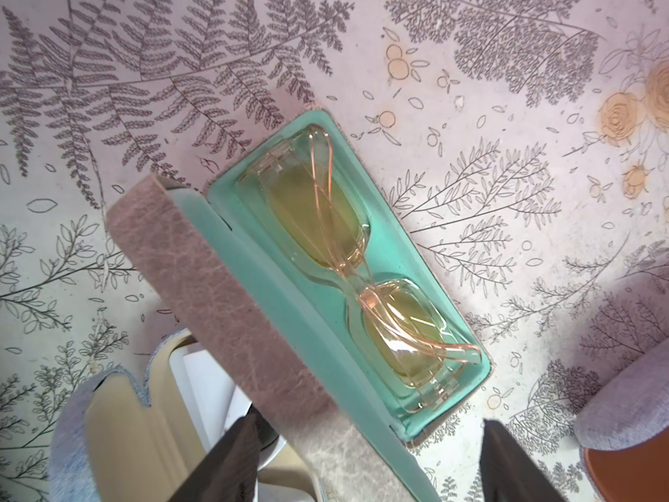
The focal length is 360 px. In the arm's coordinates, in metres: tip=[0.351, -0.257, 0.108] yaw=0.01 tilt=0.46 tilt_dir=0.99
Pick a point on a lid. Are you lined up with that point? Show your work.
Lid: pixel (232, 295)
Where the gripper would land: (329, 312)
Error right in the picture ≈ -0.037 m
Error up in the picture ≈ 0.033 m
Picture right, in the arm's axes = (cos(yaw), sin(yaw)) = (cos(0.01), sin(0.01)) = (1.000, 0.010)
Picture up, in the arm's axes = (-sin(yaw), cos(yaw)) = (-0.010, 1.000)
Move = error right × picture right + error up × picture up = -0.037 × (1.000, 0.010) + 0.033 × (-0.010, 1.000) = (-0.037, 0.033) m
New position = tip + move = (0.351, -0.257) + (-0.037, 0.033) = (0.314, -0.224) m
Distance to move = √((-0.037)² + 0.033²) = 0.050 m
Lined up (within 0.02 m)? 0.050 ≥ 0.02, so no
